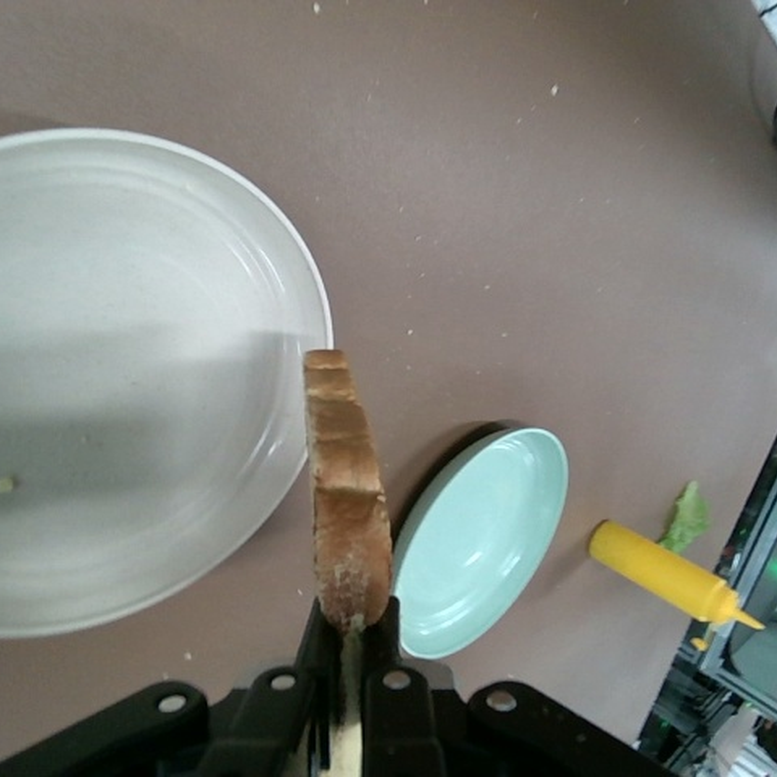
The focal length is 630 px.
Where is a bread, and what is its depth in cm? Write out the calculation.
Pixel: (350, 518)
Endpoints: (313, 492), (381, 488)
Apparent size = sqrt((381 - 313)^2 + (492 - 488)^2) = 68 px
Real size: about 1.5 cm
Depth = focal length * real size / apparent size = 630 * 1.5 / 68 = 13.9 cm
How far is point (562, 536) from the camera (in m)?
0.665
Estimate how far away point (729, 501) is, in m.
1.171
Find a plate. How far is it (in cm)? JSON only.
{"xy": [99, 308], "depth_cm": 24.2}
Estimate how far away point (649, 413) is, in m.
0.711
